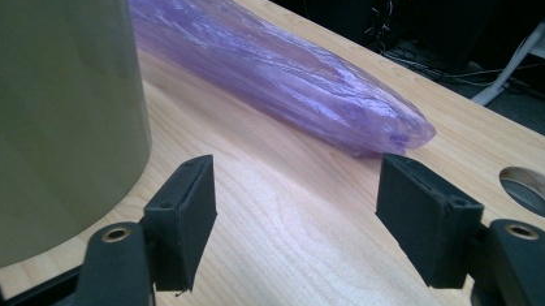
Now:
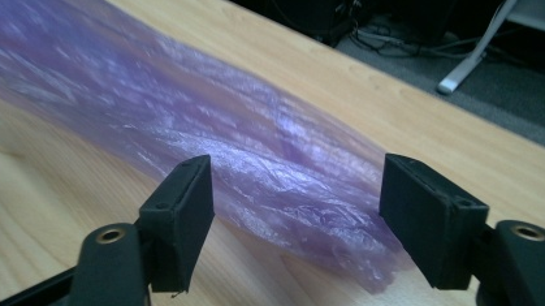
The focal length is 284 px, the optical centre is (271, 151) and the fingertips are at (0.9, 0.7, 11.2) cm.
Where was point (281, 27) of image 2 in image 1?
[328, 30]
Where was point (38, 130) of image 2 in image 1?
[171, 76]
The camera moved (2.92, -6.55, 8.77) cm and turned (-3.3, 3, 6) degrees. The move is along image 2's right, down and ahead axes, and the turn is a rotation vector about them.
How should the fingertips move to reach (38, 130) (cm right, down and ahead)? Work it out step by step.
In image 1: (171, 76)
Lens distortion: small
Corrected for the turn = (171, 76) rotated by (3.3, -3, -6) degrees = (144, 69)
Shift in x = 144 − 38 = 106 px
Pixels from centre = 144 − 271 = -127 px
Depth = (focal length × move right − pixels from centre × move ahead) / shift = (284 × 2.92 − (-127) × 8.77) / 106 = (829.28 − (-1113.79)) / 106 = 1943.07 / 106 = 18.3 cm
Right of the camera ≈ -15.2 cm
Down from the camera ≈ -1.3 cm
Offset = (right, down, depth) − fingertips = (-15.2, -1.3, 18.3) − (0.9, 0.7, 11.2) = (-16.1, -2.0, 7.1) cm
If I closed now, would that point be between the fingertips? no
